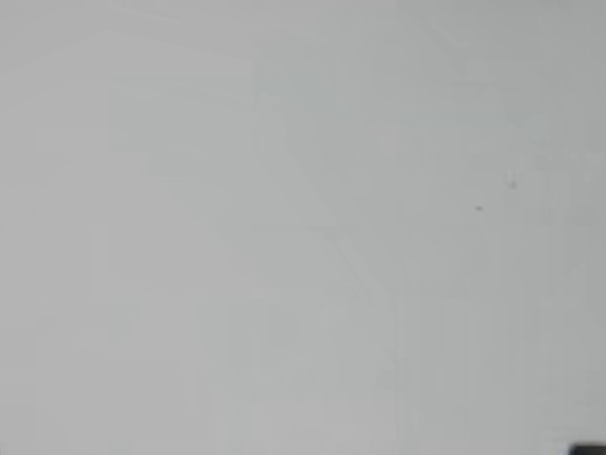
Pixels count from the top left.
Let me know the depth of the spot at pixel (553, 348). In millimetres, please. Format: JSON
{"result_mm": 387}

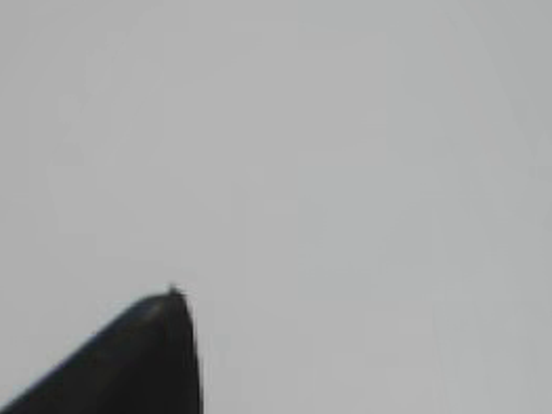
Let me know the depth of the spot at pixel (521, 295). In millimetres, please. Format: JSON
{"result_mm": 362}

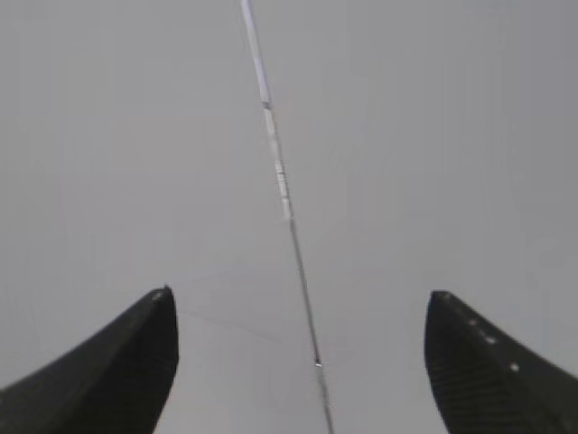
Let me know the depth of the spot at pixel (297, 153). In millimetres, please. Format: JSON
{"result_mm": 348}

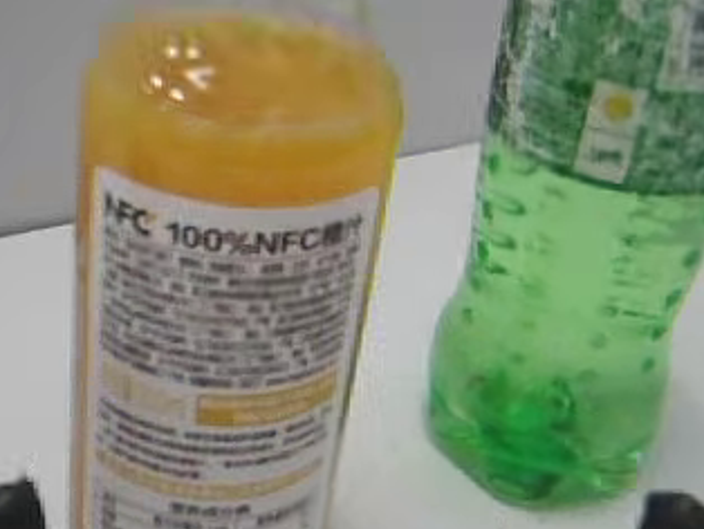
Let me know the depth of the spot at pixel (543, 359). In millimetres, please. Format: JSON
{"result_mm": 268}

